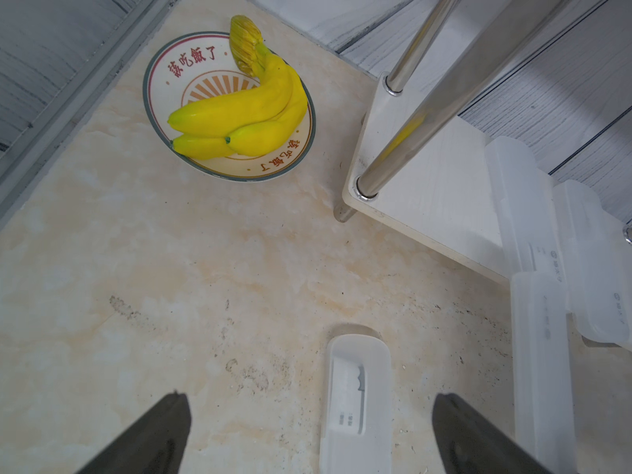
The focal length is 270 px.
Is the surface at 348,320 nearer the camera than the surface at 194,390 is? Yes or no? no
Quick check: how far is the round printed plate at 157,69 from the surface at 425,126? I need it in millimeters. 296 millimeters
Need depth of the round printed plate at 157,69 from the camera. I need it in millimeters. 301 millimeters
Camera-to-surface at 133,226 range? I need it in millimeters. 259 millimeters
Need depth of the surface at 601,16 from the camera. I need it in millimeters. 360 millimeters
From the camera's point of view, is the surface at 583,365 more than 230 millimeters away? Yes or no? yes
